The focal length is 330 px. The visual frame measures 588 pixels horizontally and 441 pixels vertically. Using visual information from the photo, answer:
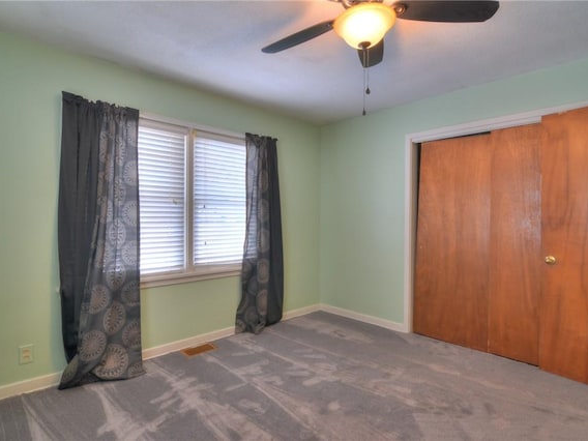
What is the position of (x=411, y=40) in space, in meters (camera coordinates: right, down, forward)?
(0.82, -1.25, 2.36)

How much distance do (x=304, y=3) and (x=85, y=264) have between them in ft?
7.59

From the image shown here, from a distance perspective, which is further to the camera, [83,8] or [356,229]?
[356,229]

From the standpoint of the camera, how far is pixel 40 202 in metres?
2.29

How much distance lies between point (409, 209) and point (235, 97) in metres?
2.19

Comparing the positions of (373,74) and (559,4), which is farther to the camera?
(373,74)

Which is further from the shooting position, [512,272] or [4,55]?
[512,272]

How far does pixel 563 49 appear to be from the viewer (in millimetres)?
2496

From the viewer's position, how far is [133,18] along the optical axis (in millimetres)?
2029

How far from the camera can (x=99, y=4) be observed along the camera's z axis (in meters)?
1.90

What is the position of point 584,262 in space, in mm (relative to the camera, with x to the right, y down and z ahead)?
(2142, 310, 2549)

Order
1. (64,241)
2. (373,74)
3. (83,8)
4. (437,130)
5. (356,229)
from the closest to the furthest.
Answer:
(83,8) < (64,241) < (373,74) < (437,130) < (356,229)

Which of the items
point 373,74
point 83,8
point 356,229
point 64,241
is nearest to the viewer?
point 83,8

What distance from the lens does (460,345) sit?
3.31 meters

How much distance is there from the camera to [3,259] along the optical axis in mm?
2153

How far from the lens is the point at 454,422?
2.05 metres

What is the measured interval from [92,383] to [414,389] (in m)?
2.34

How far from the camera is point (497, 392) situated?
2406 mm

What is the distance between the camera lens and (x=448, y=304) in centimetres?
340

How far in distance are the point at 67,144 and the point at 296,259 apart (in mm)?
2735

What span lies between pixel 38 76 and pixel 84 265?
139 cm

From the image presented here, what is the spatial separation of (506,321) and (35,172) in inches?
157

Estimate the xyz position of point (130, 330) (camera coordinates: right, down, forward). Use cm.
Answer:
(-132, 89, 262)
